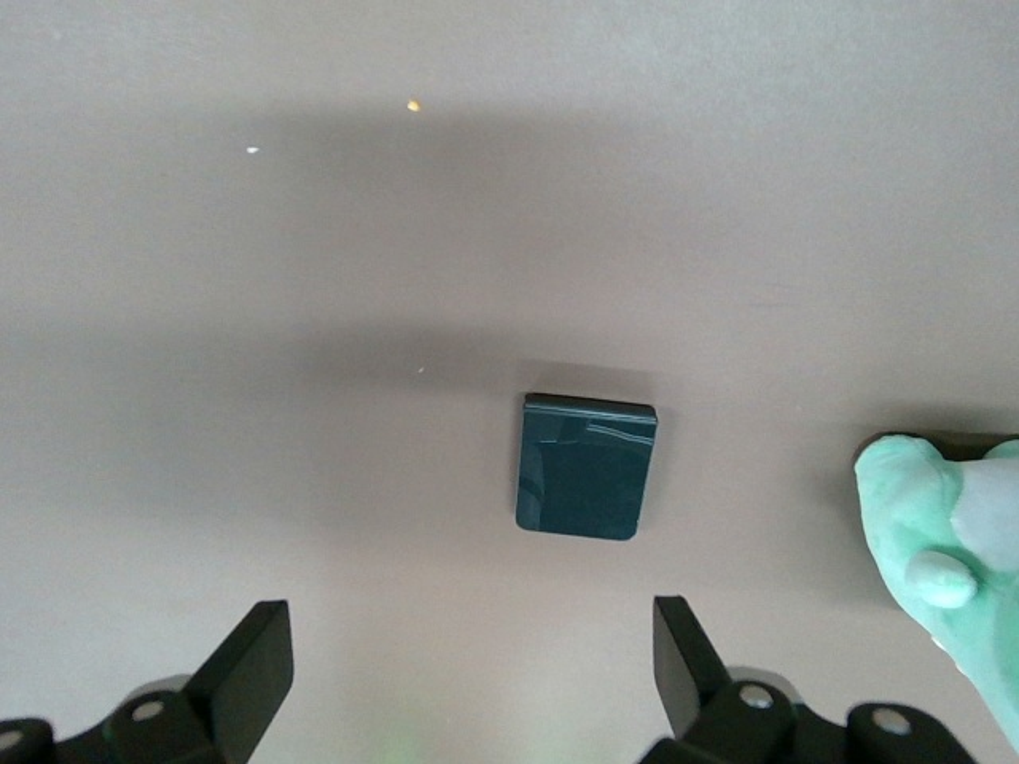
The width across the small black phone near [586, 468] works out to 7 centimetres.
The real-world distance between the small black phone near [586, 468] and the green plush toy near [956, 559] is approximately 17 centimetres.
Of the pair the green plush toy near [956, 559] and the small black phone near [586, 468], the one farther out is the small black phone.
